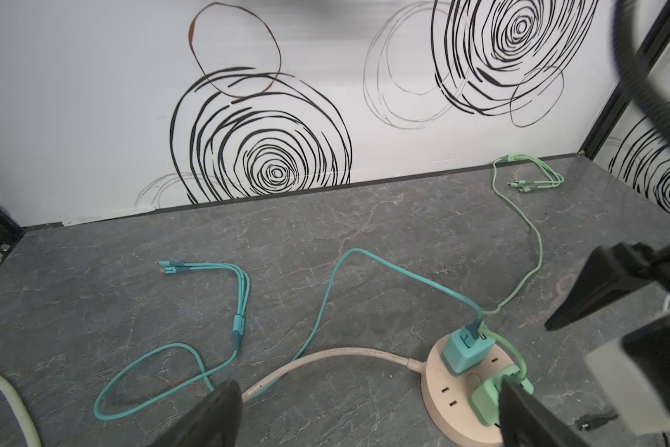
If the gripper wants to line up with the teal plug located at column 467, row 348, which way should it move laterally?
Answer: right
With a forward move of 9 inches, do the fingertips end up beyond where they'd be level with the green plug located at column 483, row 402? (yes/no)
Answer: yes
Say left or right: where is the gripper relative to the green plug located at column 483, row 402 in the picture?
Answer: left
